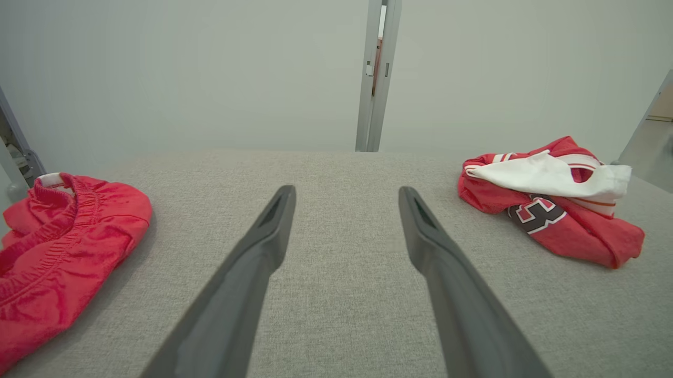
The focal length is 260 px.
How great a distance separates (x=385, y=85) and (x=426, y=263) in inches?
28.21

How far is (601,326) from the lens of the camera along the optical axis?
20.8 centimetres

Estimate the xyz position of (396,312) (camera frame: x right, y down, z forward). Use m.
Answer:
(0.050, 0.110, 0.211)

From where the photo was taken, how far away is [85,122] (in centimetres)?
69.5

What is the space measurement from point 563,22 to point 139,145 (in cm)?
126.1

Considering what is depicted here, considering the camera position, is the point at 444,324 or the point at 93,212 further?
the point at 93,212

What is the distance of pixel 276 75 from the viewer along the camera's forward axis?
682mm

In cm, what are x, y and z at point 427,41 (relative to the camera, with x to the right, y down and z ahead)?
(24.2, -36.8, 67.3)

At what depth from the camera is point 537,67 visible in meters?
0.731

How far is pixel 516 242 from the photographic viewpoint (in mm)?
283

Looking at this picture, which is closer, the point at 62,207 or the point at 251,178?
the point at 62,207

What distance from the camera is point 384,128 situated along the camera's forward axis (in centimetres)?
78.5

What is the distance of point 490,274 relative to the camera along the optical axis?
245 millimetres

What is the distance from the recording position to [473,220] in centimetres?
31.2

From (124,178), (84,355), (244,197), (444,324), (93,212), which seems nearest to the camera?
(444,324)

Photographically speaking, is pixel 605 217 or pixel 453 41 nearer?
pixel 605 217

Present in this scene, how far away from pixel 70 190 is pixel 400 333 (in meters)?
0.395

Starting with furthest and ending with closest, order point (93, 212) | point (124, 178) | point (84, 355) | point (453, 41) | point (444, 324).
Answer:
1. point (453, 41)
2. point (124, 178)
3. point (93, 212)
4. point (84, 355)
5. point (444, 324)

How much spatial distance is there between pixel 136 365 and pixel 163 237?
12.6cm

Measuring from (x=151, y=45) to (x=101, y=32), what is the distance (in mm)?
120

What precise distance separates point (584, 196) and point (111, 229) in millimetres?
457

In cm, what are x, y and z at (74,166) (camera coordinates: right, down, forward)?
(-81.1, -4.2, 75.6)

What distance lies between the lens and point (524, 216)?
287 millimetres
